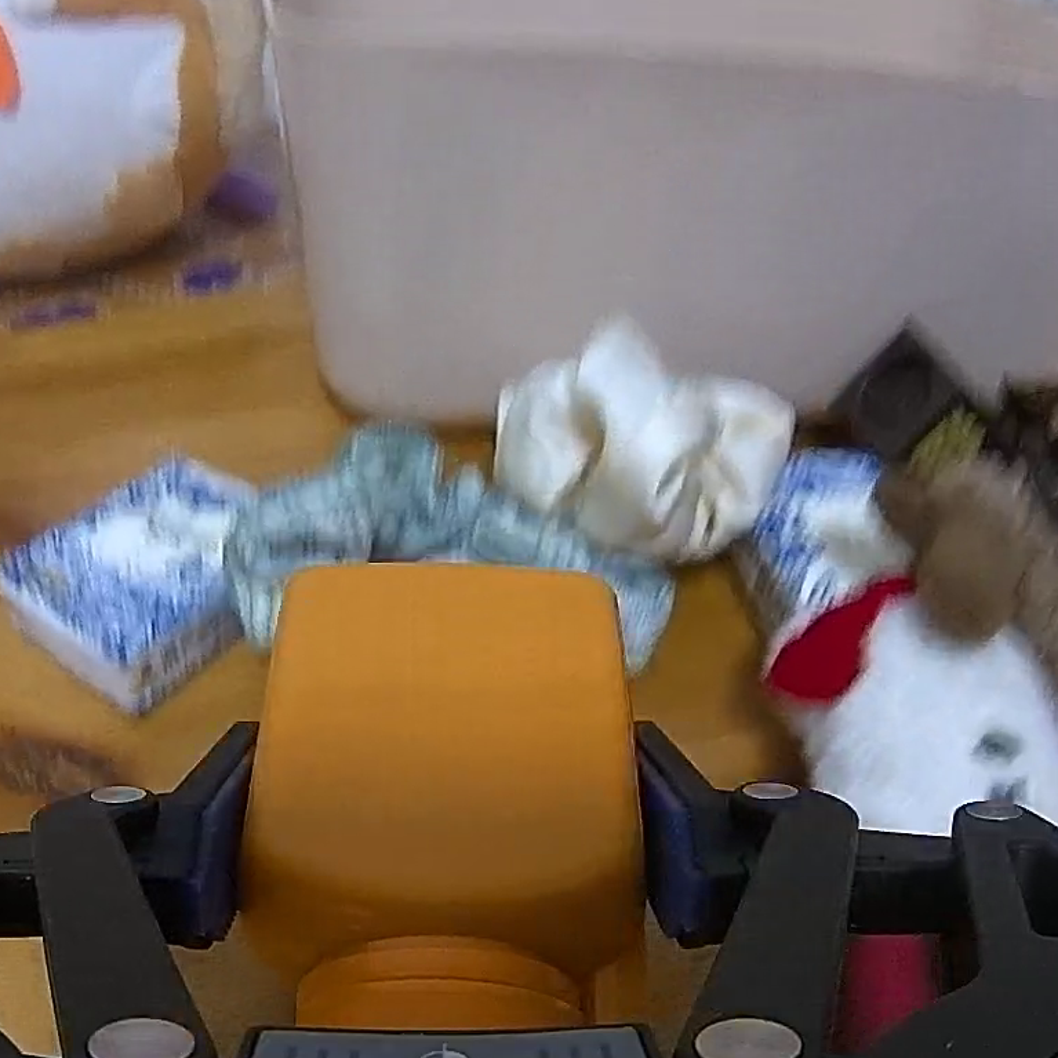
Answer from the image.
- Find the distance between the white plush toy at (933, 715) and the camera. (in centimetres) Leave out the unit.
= 16.1
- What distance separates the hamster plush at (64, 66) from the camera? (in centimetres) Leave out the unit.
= 31.5
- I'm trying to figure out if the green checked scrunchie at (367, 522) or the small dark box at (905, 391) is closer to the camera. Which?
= green checked scrunchie
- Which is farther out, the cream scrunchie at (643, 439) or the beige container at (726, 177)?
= beige container
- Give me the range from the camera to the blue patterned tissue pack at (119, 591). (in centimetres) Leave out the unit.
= 22.3
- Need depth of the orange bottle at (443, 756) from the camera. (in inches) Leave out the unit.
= 4.6
